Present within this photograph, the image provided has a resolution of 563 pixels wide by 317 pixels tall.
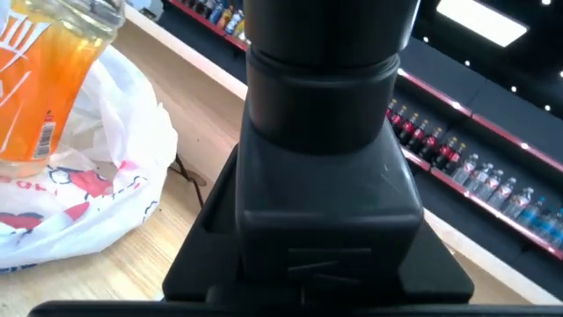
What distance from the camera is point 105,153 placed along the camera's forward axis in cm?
32.0

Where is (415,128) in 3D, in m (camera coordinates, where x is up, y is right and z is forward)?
(0.184, 0.798, 1.707)

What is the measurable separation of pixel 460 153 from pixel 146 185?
1841 millimetres

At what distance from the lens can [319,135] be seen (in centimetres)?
6.1

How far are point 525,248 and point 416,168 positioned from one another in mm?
721

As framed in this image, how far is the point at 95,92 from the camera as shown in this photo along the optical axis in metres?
0.313

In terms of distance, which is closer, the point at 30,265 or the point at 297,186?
the point at 297,186

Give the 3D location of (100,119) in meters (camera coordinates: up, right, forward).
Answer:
(0.049, -0.221, 0.349)

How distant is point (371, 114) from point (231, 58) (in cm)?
208.3

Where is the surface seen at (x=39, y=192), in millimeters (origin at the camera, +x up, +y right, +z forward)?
(-28, -208, 245)

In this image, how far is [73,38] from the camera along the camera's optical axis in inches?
8.60

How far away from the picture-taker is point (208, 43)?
202.9 centimetres

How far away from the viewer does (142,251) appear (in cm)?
25.6

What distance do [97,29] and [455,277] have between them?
27.8cm

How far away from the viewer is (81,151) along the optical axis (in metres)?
0.317

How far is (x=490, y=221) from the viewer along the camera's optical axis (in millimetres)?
1658

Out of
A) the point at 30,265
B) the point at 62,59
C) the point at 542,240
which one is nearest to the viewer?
the point at 30,265

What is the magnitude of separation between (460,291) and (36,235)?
0.209 meters

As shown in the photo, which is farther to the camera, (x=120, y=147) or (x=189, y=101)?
(x=189, y=101)

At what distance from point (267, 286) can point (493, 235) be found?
204.9 centimetres

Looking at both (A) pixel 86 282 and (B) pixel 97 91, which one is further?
(B) pixel 97 91

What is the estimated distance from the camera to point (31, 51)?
21.2 centimetres

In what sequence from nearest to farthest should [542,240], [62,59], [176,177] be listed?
[62,59]
[176,177]
[542,240]
